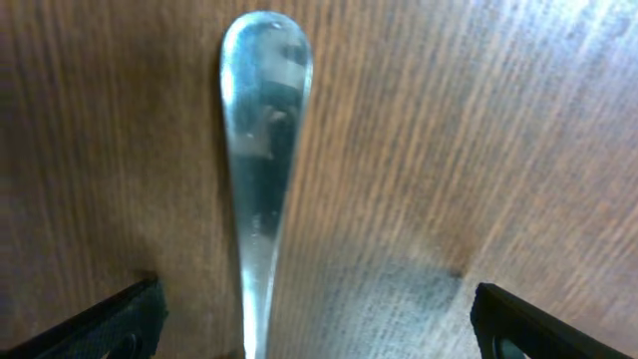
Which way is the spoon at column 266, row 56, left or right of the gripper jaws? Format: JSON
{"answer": "left"}
